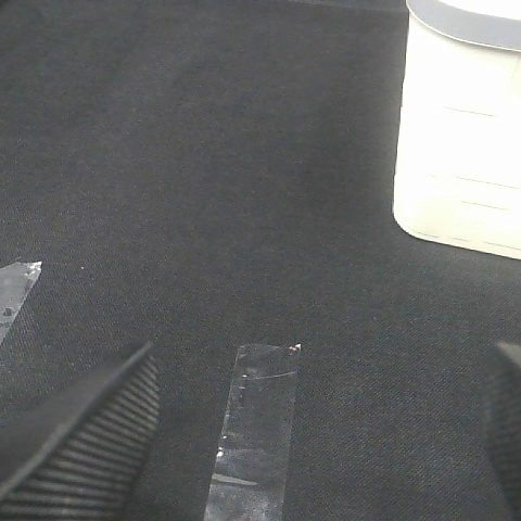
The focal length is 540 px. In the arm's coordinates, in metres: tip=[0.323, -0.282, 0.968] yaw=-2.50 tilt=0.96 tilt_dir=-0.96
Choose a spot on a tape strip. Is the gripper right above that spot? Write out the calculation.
Tape strip: at (248, 483)
Where the gripper would land: below the picture
Gap right in the picture ≈ -0.030 m
Gap up in the picture ≈ 0.023 m
Picture right, in the arm's axes = (cos(yaw), sin(yaw)) = (cos(-2.50), sin(-2.50)) = (-0.801, -0.598)
Picture up, in the arm's axes = (-sin(yaw), cos(yaw)) = (0.598, -0.801)
Move = gap right · picture right + gap up · picture up = -0.030 · (-0.801, -0.598) + 0.023 · (0.598, -0.801) = (0.038, 0.000) m
Goal = tip + move = (0.323, -0.282) + (0.038, 0.000) = (0.361, -0.282) m
Distance to move = √(0.038² + 0.000²) = 0.038 m
Lined up (within 0.02 m)? 0.038 ≥ 0.02, so no
